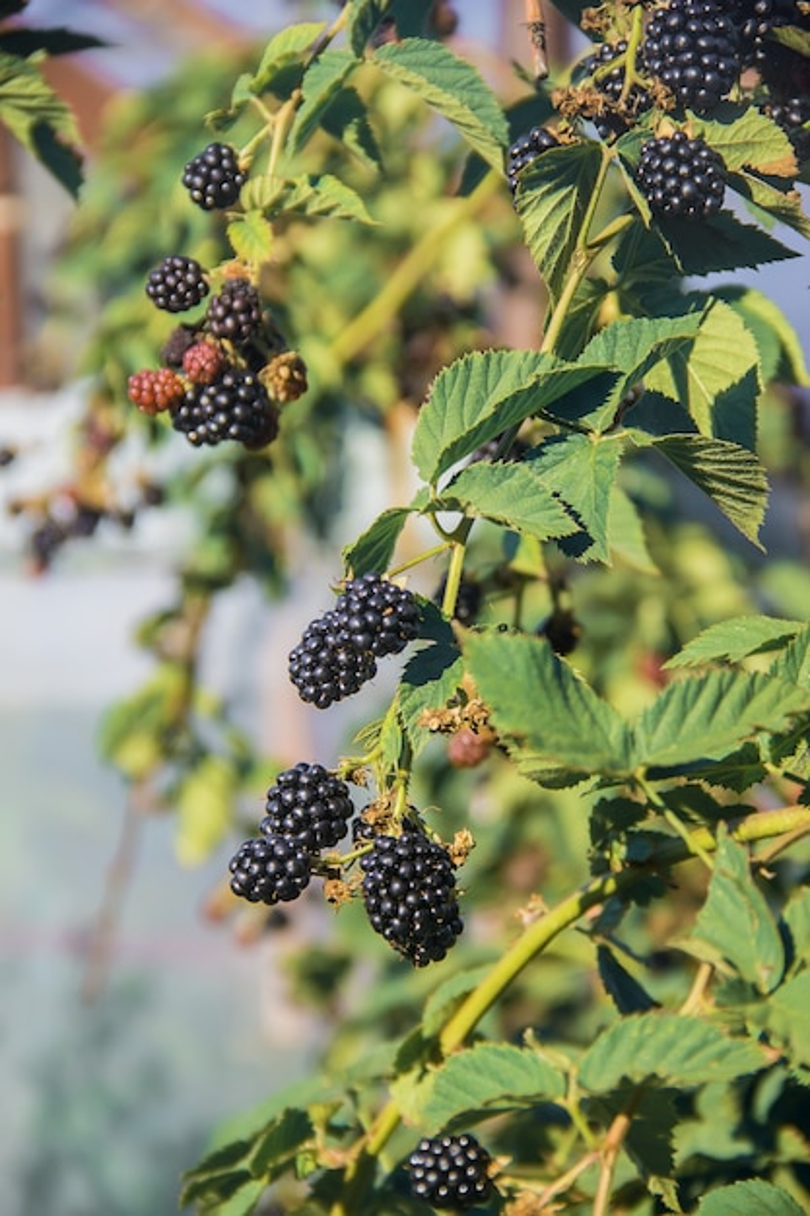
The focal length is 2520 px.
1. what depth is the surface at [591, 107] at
54.7 centimetres
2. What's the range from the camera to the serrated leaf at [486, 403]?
50.7 centimetres
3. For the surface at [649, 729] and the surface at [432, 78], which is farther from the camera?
The surface at [432, 78]
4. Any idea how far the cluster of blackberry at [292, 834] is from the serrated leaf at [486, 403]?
9.6 centimetres
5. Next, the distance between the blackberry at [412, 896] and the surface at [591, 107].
17.8 centimetres
